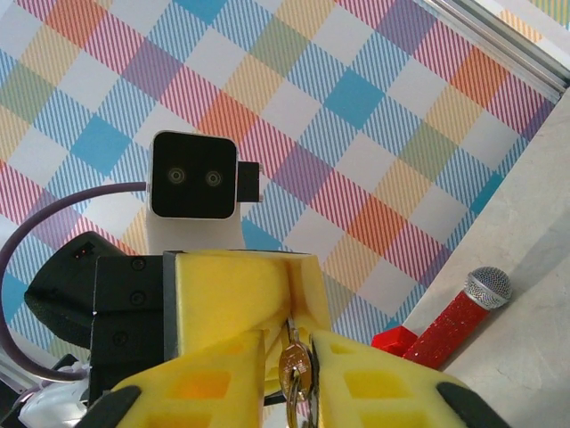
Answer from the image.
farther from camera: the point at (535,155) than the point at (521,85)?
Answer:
no
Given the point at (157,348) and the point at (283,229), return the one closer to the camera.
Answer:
the point at (157,348)
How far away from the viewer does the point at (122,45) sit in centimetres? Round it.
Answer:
66cm
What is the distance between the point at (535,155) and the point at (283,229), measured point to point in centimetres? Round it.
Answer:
44cm
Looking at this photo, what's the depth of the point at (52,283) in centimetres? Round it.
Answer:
21cm
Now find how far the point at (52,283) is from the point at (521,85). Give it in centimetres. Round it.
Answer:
82cm
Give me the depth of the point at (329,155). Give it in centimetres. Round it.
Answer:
67cm
